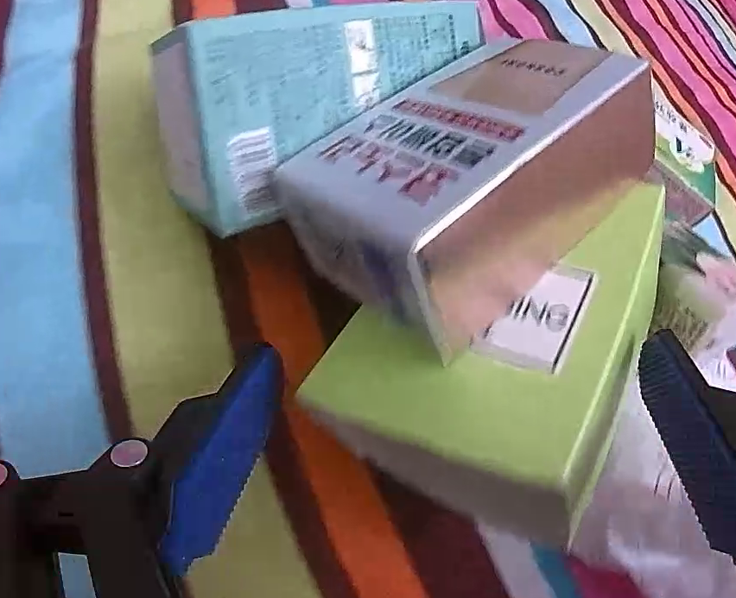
1. From the silver box near [470, 179], how far is the teal box near [280, 101]?
The teal box near [280, 101] lies at a distance from the silver box near [470, 179] of about 1.8 inches.
2. Distance of the silver box near [470, 179] from the lens?
The distance between the lens and the silver box near [470, 179] is 3.3 inches.
3. Need depth of the teal box near [280, 101] from the camera.
The teal box near [280, 101] sits 4.1 inches from the camera.
4. Quick one: the spot at [375, 15] nearer the lens than the spot at [138, 580]? (Y/N)
N.
5. Tell me the distance from the viewpoint to the spot at [586, 145].
The spot at [586, 145] appears at a camera distance of 3.7 inches.
6. Along the viewing direction, how far away is the lime green box near [513, 394]?
The range from the camera to the lime green box near [513, 394] is 3.6 inches.
